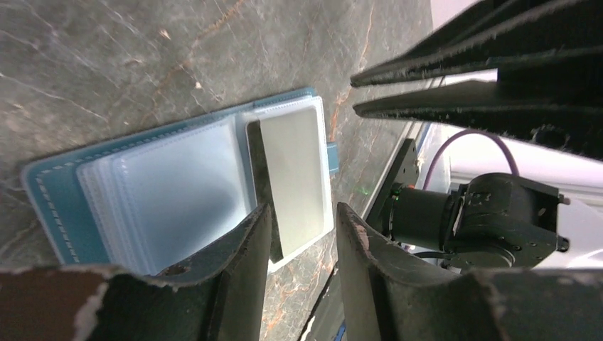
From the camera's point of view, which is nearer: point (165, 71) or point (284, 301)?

point (165, 71)

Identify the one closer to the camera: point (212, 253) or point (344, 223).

point (212, 253)

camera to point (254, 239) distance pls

0.099 m

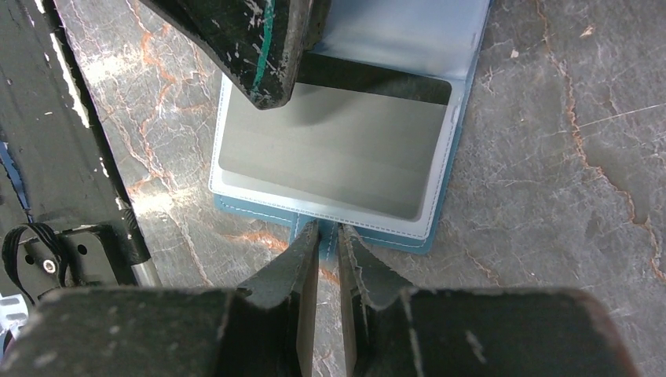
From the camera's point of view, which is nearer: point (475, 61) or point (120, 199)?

point (475, 61)

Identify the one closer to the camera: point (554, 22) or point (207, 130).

point (554, 22)

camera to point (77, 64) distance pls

0.167 m

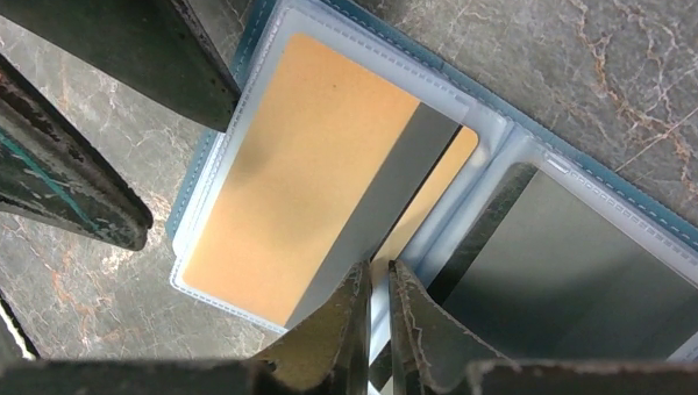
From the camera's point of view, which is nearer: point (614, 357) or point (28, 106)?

point (28, 106)

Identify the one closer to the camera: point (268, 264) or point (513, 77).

point (513, 77)

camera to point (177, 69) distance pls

0.135 m

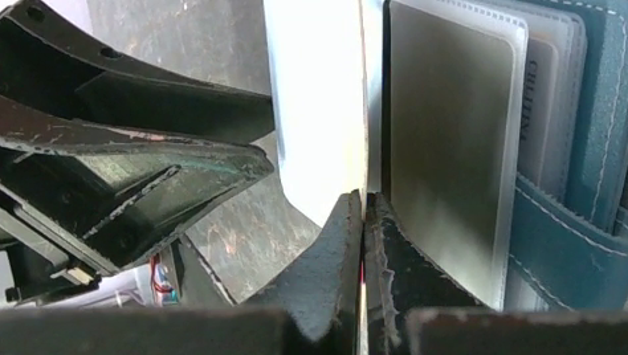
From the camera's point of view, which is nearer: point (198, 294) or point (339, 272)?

point (339, 272)

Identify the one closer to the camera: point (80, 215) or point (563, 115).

point (563, 115)

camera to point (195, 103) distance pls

0.250 m

